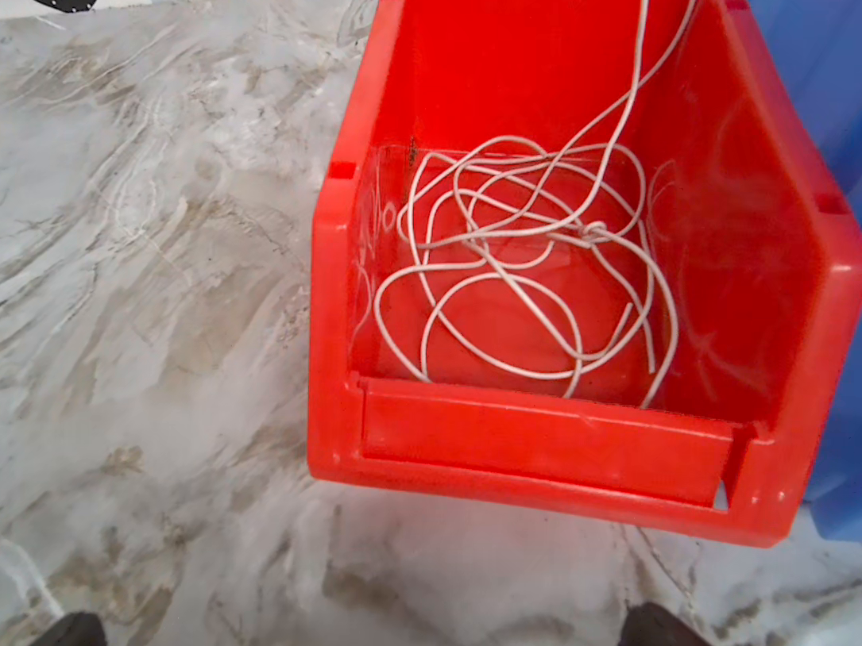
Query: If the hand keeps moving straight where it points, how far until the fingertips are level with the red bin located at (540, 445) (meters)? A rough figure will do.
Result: 0.04
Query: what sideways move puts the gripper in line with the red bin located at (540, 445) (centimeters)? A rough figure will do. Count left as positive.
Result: -4
